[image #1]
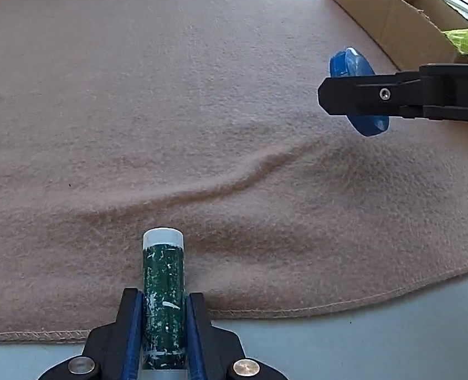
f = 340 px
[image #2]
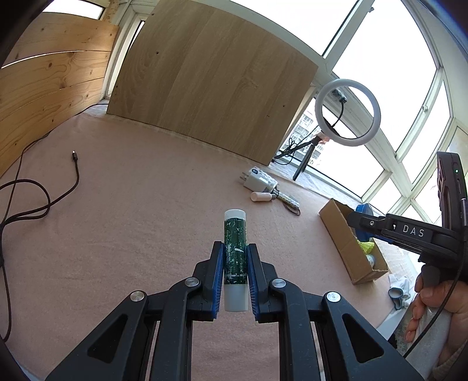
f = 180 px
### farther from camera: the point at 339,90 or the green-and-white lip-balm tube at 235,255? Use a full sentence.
Seen from the camera, of the point at 339,90 and the green-and-white lip-balm tube at 235,255 the further one is the point at 339,90.

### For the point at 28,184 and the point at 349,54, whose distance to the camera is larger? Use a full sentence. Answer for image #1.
Between the point at 28,184 and the point at 349,54, the greater distance from the camera belongs to the point at 349,54.

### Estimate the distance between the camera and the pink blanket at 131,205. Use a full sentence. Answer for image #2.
Measured from the camera, the pink blanket at 131,205 is 23.0 cm away.

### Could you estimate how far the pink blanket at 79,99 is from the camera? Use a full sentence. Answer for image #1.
Along the camera's viewing axis, the pink blanket at 79,99 is 17.9 cm out.

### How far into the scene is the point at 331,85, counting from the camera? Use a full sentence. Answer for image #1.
Seen from the camera, the point at 331,85 lies at a depth of 15.4 cm.

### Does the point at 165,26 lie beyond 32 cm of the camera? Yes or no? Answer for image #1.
No

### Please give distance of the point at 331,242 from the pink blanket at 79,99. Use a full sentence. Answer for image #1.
As the crow flies, the point at 331,242 to the pink blanket at 79,99 is 15.7 cm.

